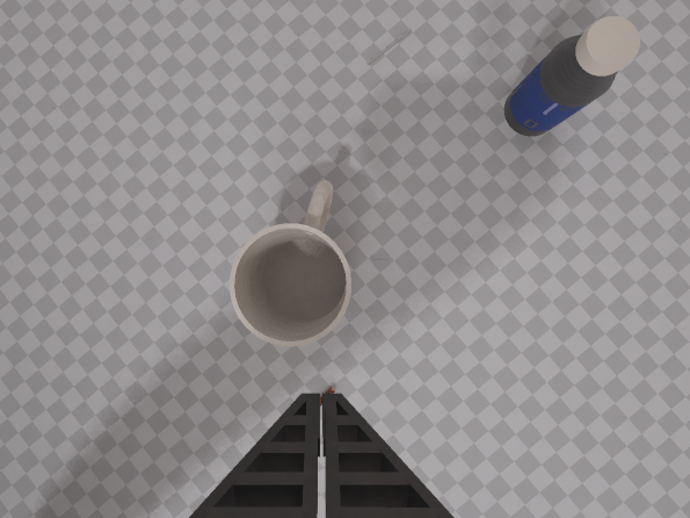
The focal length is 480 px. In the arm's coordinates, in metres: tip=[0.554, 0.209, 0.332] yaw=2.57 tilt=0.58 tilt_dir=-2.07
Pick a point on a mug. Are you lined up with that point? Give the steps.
Mug: pixel (292, 279)
Spot straight below the gripper: (335, 313)
Error right in the image ≈ -0.035 m
Error up in the image ≈ 0.027 m
Image right, in the arm's axes = (cos(yaw), sin(yaw)) = (cos(2.57), sin(2.57)) = (-0.841, 0.541)
Image up, in the arm's axes = (-sin(yaw), cos(yaw)) = (-0.541, -0.841)
Move = error right × image right + error up × image up = -0.035 × (-0.841, 0.541) + 0.027 × (-0.541, -0.841) = (0.015, -0.042) m
Goal = tip + move = (0.554, 0.209) + (0.015, -0.042) = (0.569, 0.167) m
Distance to move = √(0.015² + (-0.042)²) = 0.045 m
Lined up (within 0.02 m)? 0.045 ≥ 0.02, so no
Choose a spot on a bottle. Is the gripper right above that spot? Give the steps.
Bottle: pixel (572, 76)
Spot straight below the gripper: (335, 313)
Error right in the image ≈ 0.147 m
Error up in the image ≈ 0.156 m
Image right, in the arm's axes = (cos(yaw), sin(yaw)) = (cos(2.57), sin(2.57)) = (-0.841, 0.541)
Image up, in the arm's axes = (-sin(yaw), cos(yaw)) = (-0.541, -0.841)
Move = error right × image right + error up × image up = 0.147 × (-0.841, 0.541) + 0.156 × (-0.541, -0.841) = (-0.208, -0.052) m
Goal = tip + move = (0.554, 0.209) + (-0.208, -0.052) = (0.346, 0.157) m
Distance to move = √((-0.208)² + (-0.052)²) = 0.214 m
Lined up (within 0.02 m)? 0.214 ≥ 0.02, so no
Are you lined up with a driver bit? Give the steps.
Driver bit: pixel (389, 47)
Spot straight below the gripper: (335, 313)
Error right in the image ≈ 0.044 m
Error up in the image ≈ 0.221 m
Image right, in the arm's axes = (cos(yaw), sin(yaw)) = (cos(2.57), sin(2.57)) = (-0.841, 0.541)
Image up, in the arm's axes = (-sin(yaw), cos(yaw)) = (-0.541, -0.841)
Move = error right × image right + error up × image up = 0.044 × (-0.841, 0.541) + 0.221 × (-0.541, -0.841) = (-0.157, -0.162) m
Goal = tip + move = (0.554, 0.209) + (-0.157, -0.162) = (0.397, 0.047) m
Distance to move = √((-0.157)² + (-0.162)²) = 0.226 m
Lined up (within 0.02 m)? 0.226 ≥ 0.02, so no
